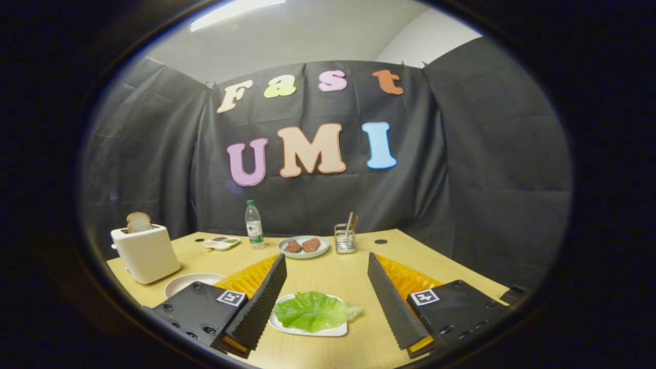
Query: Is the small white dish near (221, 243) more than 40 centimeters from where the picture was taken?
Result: Yep
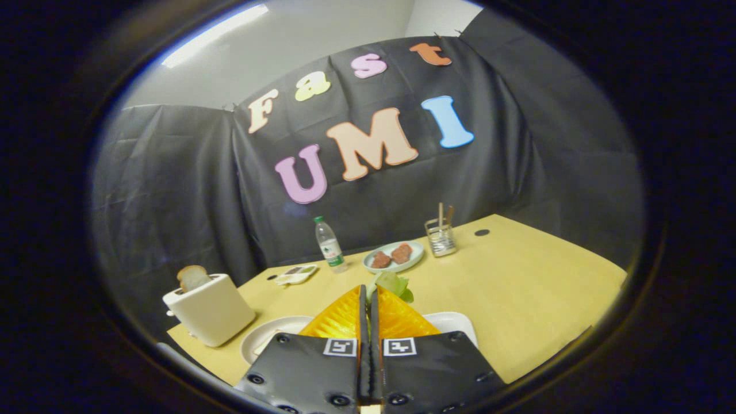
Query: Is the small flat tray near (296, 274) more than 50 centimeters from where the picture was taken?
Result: Yep
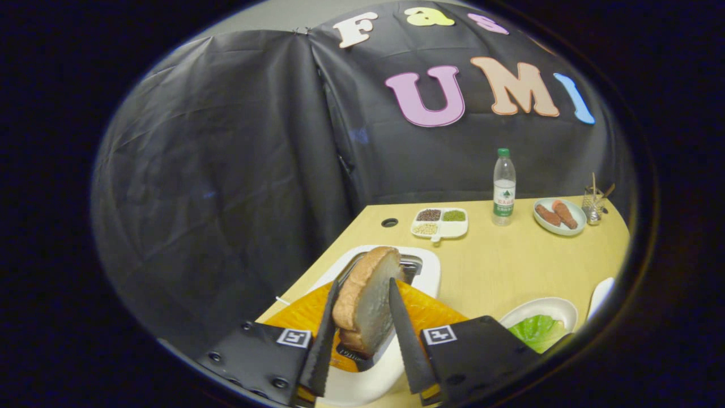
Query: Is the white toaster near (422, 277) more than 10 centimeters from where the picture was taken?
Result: Yep
